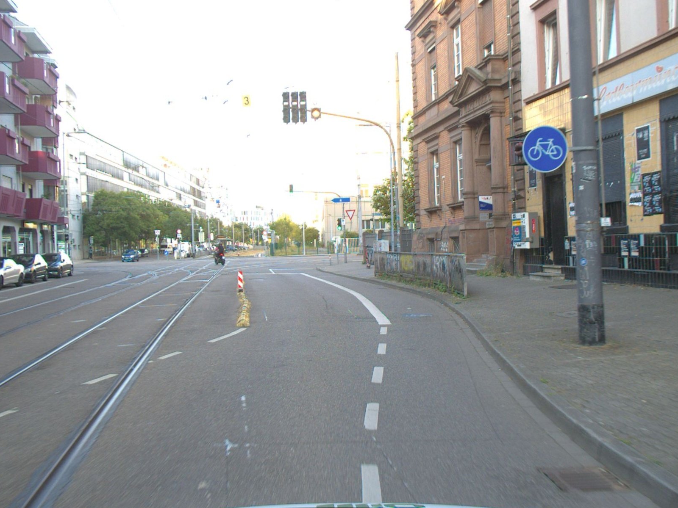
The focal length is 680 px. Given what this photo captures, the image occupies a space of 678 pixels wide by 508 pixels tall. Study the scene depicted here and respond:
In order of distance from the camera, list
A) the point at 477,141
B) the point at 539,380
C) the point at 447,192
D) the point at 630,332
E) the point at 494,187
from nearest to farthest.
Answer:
the point at 539,380 < the point at 630,332 < the point at 494,187 < the point at 477,141 < the point at 447,192

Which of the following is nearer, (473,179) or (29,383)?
(29,383)

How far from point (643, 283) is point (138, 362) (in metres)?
11.3

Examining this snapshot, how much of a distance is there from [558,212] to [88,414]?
1616 cm

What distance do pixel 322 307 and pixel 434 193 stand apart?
14.6 meters

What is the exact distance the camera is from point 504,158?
2240cm

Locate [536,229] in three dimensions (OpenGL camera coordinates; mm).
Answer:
(5792, 679, -20108)

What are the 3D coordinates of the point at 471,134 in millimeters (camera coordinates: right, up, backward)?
(4847, 4163, -25052)

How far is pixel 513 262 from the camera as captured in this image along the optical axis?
70.4 ft

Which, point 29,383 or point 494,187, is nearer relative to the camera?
point 29,383

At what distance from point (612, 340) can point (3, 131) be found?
37417 millimetres

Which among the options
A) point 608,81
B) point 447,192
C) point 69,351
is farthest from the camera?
point 447,192

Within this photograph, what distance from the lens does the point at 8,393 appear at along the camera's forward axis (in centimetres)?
767

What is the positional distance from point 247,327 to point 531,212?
34.7 ft

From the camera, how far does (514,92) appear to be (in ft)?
70.7

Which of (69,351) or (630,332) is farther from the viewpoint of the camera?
(69,351)

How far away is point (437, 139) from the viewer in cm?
2895

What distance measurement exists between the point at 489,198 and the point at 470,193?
28.1 inches

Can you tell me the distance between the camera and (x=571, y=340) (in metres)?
9.67

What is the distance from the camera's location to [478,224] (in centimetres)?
2488

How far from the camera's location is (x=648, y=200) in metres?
15.3

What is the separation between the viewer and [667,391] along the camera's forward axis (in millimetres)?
6523

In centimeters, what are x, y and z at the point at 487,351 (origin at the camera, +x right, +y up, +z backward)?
(220, -137, -1015)
